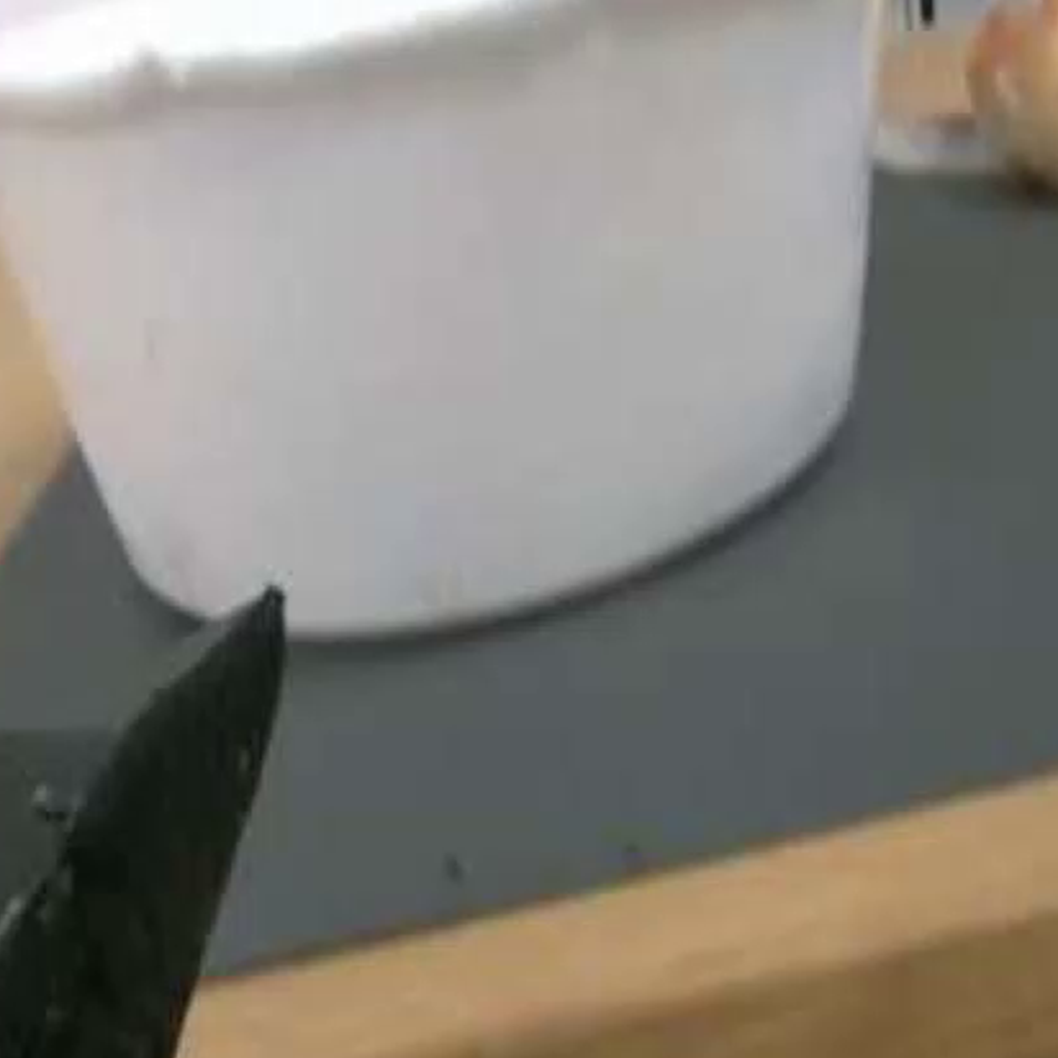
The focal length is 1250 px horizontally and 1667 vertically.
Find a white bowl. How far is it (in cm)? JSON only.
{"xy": [435, 247], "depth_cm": 21.1}
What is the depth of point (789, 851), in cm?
19.1
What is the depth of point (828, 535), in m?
0.26
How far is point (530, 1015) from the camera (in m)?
0.18
